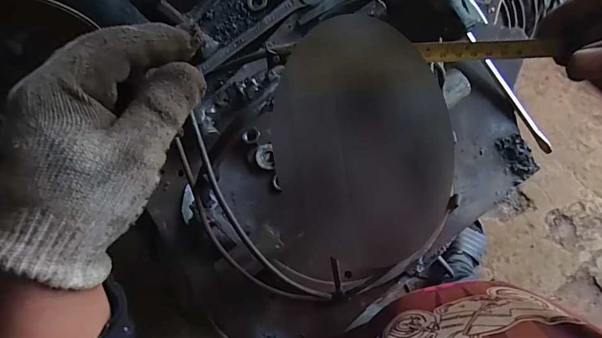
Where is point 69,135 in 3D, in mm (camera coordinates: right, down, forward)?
(-111, -16, 194)

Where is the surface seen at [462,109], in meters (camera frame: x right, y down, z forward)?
(0.163, -0.060, 0.393)

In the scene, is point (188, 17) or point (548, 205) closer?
point (188, 17)

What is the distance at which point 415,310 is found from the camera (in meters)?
0.288

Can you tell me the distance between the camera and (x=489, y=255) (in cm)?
115.6

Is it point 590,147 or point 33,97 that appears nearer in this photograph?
point 33,97

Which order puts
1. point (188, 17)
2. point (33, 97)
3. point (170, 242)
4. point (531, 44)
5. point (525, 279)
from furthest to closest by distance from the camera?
point (525, 279), point (188, 17), point (170, 242), point (531, 44), point (33, 97)

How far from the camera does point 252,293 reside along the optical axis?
39.0 cm

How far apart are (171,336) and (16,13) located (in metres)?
1.100

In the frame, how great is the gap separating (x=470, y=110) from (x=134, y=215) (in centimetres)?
32.6

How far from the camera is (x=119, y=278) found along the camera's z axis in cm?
112.1

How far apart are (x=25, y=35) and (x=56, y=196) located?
0.784ft

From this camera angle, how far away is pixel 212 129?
1.374 ft

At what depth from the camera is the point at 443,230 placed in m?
0.377

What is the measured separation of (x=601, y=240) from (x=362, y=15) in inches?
44.86

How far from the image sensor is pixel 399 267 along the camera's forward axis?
367 mm

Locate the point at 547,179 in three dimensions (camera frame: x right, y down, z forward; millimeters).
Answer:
(741, 33, 1162)

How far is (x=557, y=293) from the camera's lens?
111.3 centimetres

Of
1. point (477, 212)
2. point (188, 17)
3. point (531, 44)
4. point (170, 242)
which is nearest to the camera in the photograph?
point (531, 44)

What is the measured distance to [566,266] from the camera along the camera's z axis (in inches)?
44.05

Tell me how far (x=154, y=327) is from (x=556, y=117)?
1379 mm

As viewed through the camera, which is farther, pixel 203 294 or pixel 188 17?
pixel 188 17
